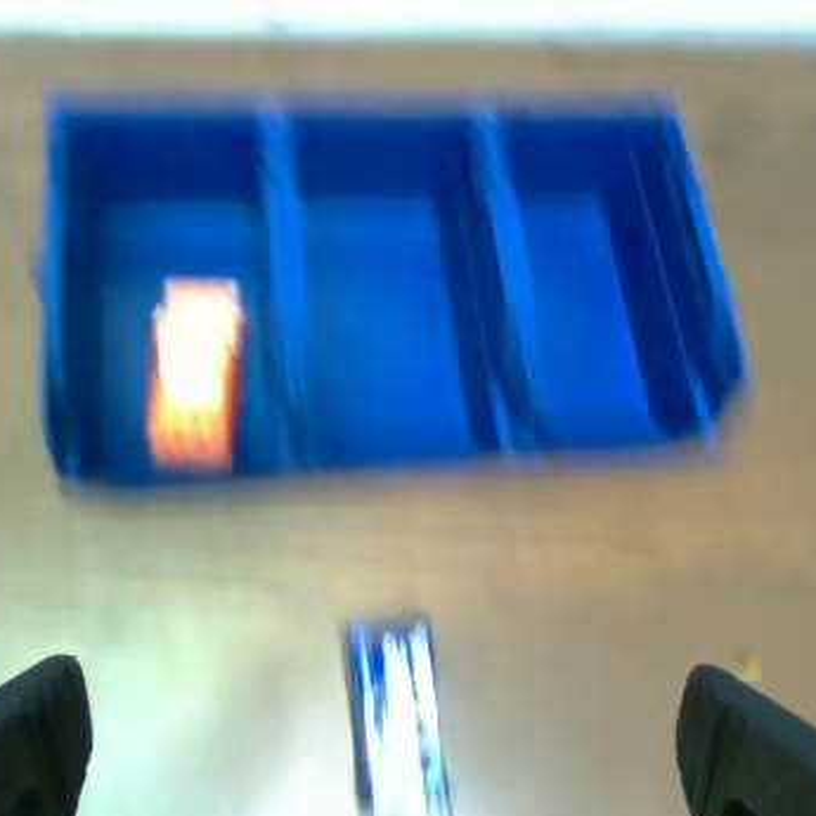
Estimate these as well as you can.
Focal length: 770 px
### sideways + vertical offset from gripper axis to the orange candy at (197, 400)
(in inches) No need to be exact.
Left: 4 inches, down: 3 inches

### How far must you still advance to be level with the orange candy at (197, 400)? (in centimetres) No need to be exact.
Roughly 23 centimetres

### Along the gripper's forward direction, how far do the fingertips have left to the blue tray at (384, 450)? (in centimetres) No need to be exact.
Roughly 27 centimetres

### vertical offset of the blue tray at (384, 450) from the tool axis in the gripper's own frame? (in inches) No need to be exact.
Down: 4 inches

